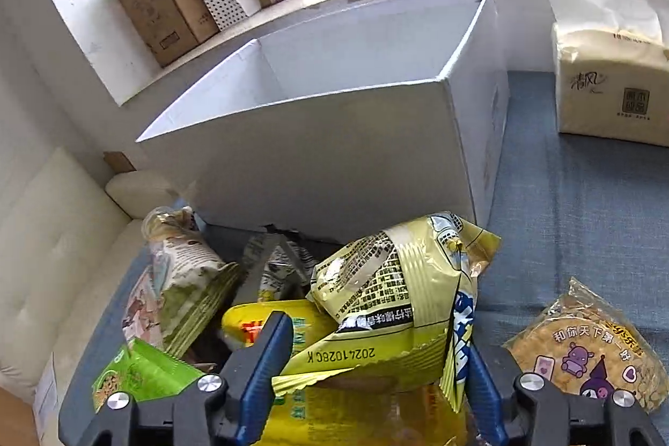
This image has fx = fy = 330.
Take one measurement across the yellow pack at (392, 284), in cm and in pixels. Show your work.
True span ≈ 6.1 cm
Edge pixels: (367, 391), (407, 222)
Span in the image = sqrt((407 - 367)^2 + (391 - 222)^2) = 174 px
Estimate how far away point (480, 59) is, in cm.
16.1
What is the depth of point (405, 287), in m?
0.101
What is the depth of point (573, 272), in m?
0.167
